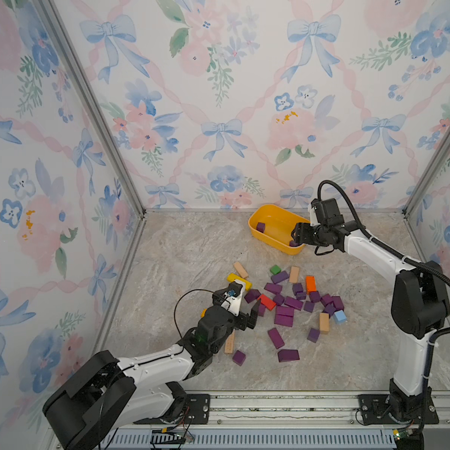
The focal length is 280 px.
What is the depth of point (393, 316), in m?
0.58
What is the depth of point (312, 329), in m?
0.88
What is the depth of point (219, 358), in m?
0.84
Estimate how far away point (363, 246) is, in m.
0.65
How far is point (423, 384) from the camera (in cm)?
62.4
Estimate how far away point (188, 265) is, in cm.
105.5
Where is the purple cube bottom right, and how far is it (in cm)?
(312, 336), 86.4 cm
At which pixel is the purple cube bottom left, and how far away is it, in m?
(239, 357), 0.825 m
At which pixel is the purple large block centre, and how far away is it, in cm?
(285, 315), 91.5 cm
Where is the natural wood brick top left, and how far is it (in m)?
(242, 272), 1.025 m
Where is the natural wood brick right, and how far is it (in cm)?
(324, 318), 90.4 cm
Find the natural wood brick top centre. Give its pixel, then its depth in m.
(294, 274), 1.024 m
